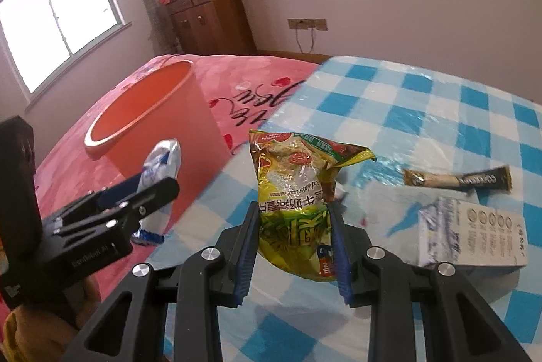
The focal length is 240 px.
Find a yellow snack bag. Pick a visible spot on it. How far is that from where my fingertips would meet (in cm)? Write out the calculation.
Where the fingertips would meet: at (299, 214), depth ≈ 12.9 cm
Yellow snack bag: at (295, 197), depth ≈ 11.0 cm
Ahead = object depth − fingertip depth = 11.0 − 12.9 = -1.9 cm
Right of the fingertips ≈ -0.2 cm
Down from the fingertips ≈ -1.3 cm
Straight-line distance = √(ahead² + right² + down²) = √((-1.9)² + (-0.2)² + (-1.3)²) = 2.3 cm
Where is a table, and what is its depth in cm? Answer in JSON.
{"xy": [468, 109], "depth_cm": 31.0}
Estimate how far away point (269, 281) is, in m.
0.213
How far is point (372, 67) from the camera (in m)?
0.443
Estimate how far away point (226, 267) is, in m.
0.072
